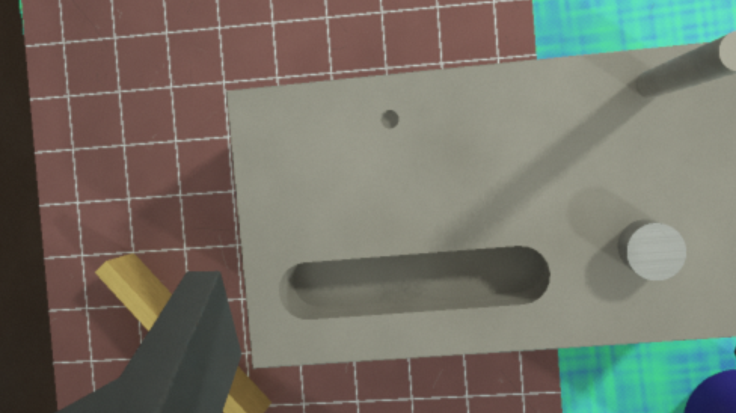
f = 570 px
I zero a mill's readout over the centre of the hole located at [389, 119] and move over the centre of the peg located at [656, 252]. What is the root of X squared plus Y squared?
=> 10.6 cm.
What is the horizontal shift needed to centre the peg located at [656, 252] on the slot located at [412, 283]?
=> 8.7 cm.
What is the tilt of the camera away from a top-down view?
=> 11 deg.
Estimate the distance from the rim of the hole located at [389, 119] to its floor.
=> 0.3 cm.
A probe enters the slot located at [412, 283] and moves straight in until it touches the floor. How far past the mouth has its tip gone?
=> 1.9 cm.
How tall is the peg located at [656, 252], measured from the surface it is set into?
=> 1.2 cm.
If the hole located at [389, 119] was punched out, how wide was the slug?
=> 0.7 cm.
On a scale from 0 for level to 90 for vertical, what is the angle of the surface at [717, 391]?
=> 88 deg.
